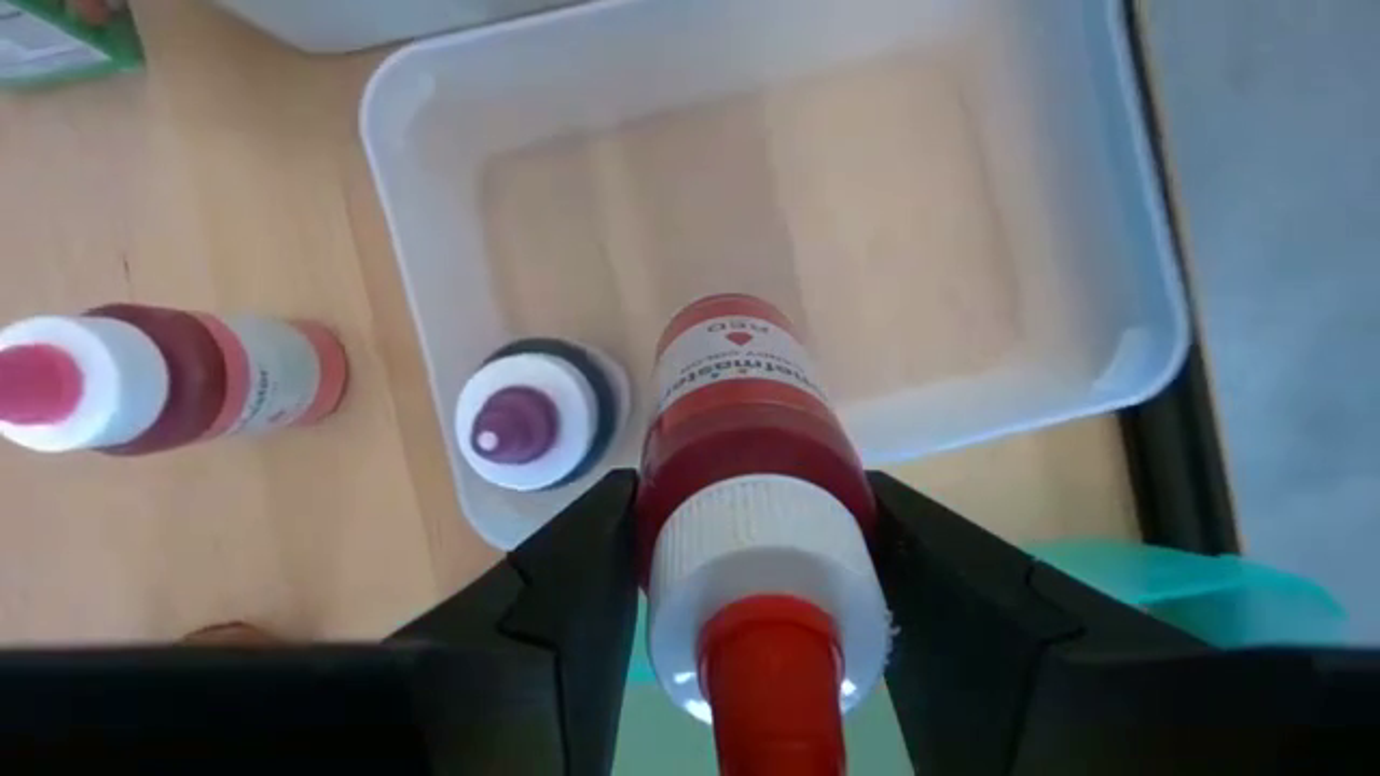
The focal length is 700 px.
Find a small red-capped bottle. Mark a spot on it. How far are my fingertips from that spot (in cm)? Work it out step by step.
Where the fingertips would meet: at (754, 503), depth ~ 10.9 cm
Small red-capped bottle: at (132, 378), depth ~ 14.1 cm
Forward = object depth - fingertip depth = 14.1 - 10.9 = 3.2 cm
Right of the fingertips ~ -12.3 cm
Down from the fingertips ~ -2.0 cm
Distance = sqrt(forward**2 + right**2 + down**2) = sqrt(3.2**2 + (-12.3)**2 + (-2.0)**2) = 12.9 cm
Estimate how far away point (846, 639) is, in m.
0.075
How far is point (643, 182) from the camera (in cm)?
23.2
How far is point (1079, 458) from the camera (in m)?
0.239
